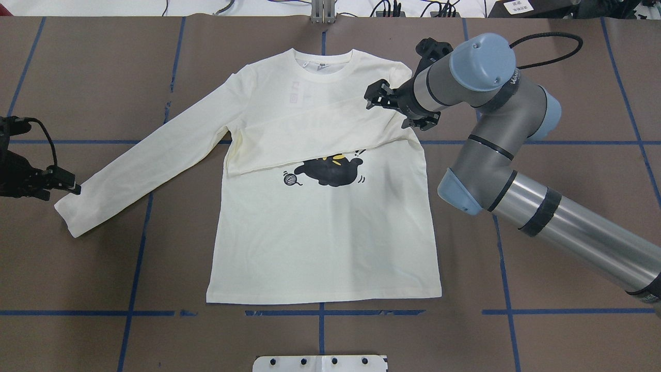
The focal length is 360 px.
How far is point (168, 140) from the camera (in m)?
0.894
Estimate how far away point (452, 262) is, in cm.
79.9
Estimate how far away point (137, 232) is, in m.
0.819
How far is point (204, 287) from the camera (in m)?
0.770
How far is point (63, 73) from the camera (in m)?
0.965
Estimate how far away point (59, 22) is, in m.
1.028
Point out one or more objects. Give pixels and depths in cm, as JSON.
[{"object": "aluminium frame post", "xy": [323, 12], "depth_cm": 99.5}]
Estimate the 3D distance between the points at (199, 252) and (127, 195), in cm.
22.2
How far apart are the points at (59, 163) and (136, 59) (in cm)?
33.5
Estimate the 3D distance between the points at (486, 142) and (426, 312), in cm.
39.8
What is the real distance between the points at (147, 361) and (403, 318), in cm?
52.3
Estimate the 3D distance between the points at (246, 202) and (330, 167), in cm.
21.8
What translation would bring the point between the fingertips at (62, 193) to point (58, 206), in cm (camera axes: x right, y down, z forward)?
-2.8, 3.0, 2.4
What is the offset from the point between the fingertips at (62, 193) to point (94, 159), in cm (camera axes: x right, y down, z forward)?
2.2, -8.1, 7.3
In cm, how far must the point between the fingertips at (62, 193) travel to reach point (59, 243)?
11.2
